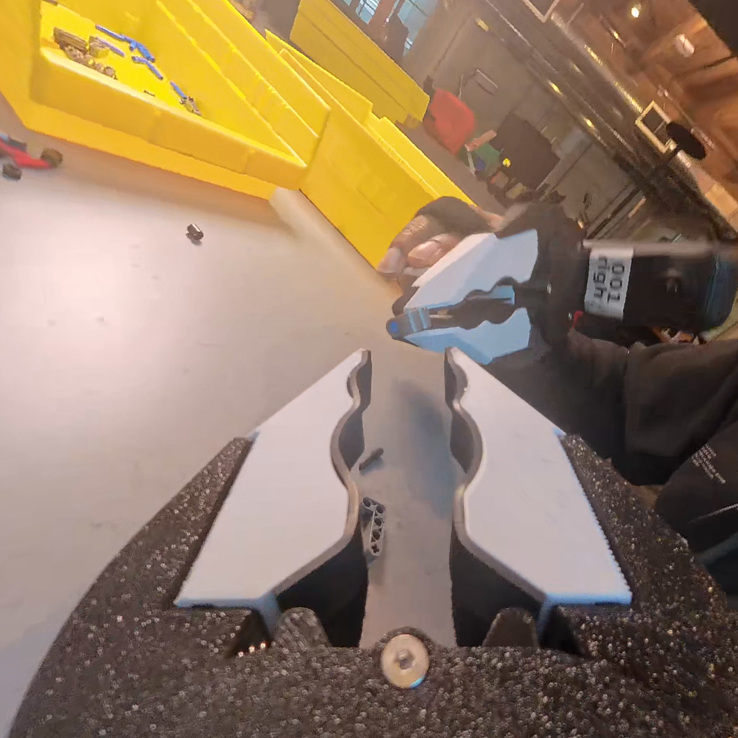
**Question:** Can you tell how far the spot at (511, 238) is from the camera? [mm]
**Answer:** 202

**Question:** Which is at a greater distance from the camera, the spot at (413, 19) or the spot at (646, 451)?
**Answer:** spot at (413, 19)

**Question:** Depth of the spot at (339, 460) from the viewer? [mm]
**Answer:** 89

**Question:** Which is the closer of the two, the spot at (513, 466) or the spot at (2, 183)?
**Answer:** spot at (513, 466)

